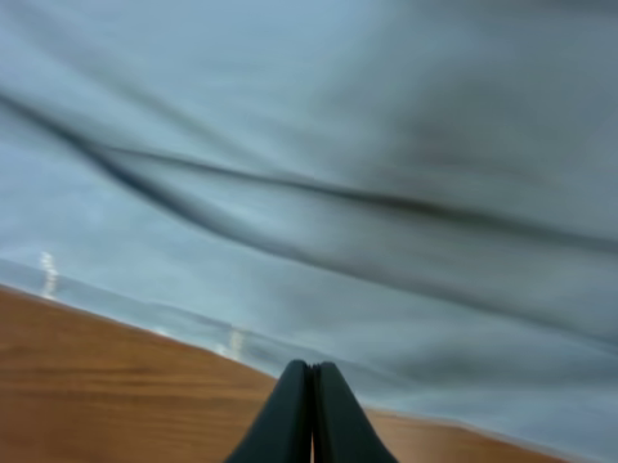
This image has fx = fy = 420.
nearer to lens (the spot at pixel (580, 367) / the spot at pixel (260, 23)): the spot at pixel (260, 23)
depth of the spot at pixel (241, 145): 19 centimetres
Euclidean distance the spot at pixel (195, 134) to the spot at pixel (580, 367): 21 centimetres
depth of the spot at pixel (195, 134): 19 centimetres
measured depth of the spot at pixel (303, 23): 16 centimetres
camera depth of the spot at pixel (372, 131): 17 centimetres
